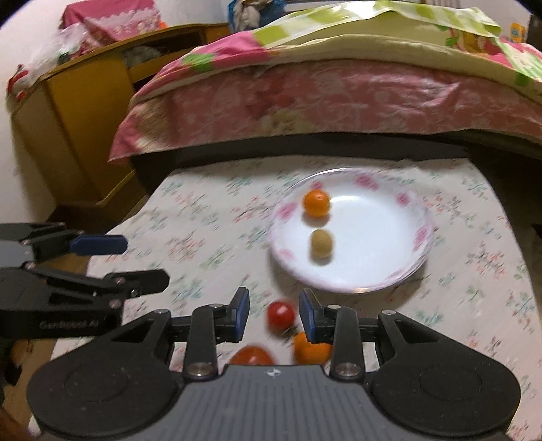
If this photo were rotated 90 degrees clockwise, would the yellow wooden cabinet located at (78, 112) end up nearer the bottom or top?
Top.

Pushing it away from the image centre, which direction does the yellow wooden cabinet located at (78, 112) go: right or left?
Left.

